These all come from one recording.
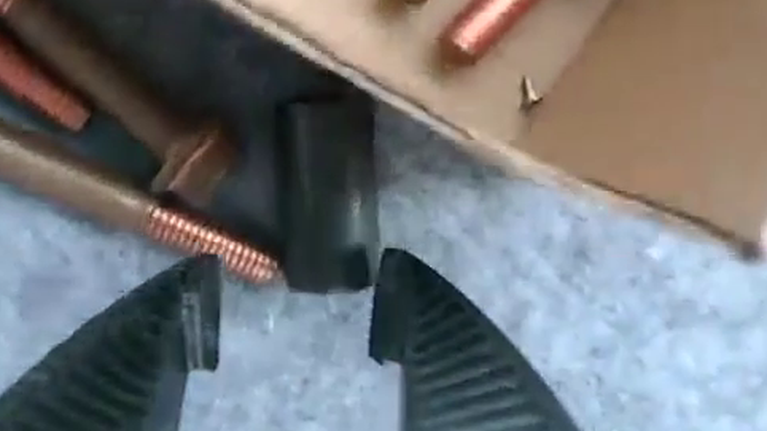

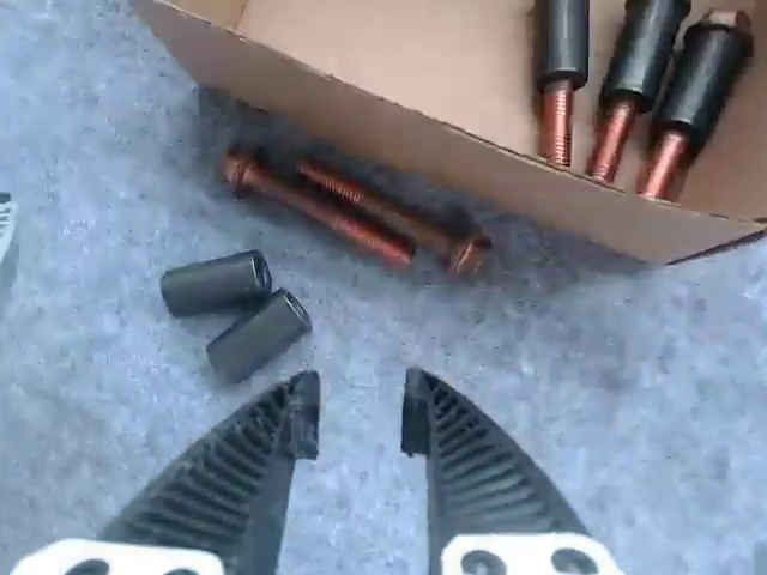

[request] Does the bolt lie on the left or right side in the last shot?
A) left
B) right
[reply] A) left
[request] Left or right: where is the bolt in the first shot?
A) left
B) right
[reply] A) left
